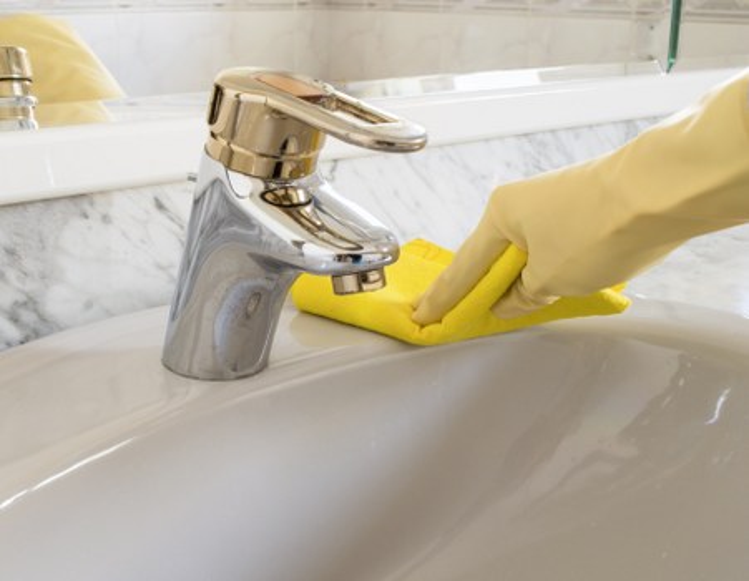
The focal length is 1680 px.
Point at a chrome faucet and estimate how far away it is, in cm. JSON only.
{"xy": [273, 218], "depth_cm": 76.6}
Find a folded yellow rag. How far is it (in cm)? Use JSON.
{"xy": [457, 319], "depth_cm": 86.7}
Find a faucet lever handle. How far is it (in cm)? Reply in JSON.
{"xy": [294, 123], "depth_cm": 75.3}
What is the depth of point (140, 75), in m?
0.977
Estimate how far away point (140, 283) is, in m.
0.910
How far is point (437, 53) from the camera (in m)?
1.183
